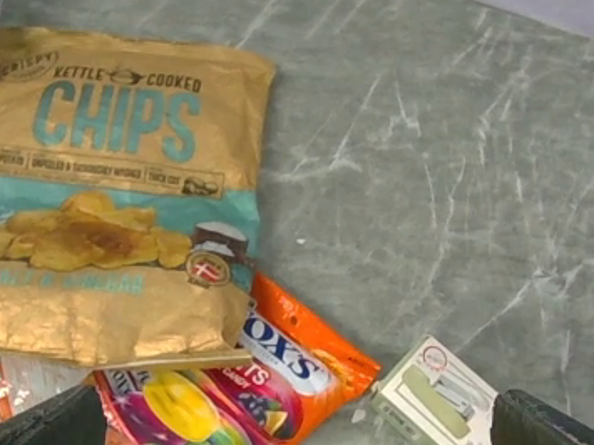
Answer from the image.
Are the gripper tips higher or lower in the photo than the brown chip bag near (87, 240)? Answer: lower
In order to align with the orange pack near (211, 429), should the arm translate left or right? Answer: left
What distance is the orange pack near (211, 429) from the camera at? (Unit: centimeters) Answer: 37.2
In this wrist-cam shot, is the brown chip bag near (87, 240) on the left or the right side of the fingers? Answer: left
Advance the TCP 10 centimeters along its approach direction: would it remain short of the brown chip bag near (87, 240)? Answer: yes
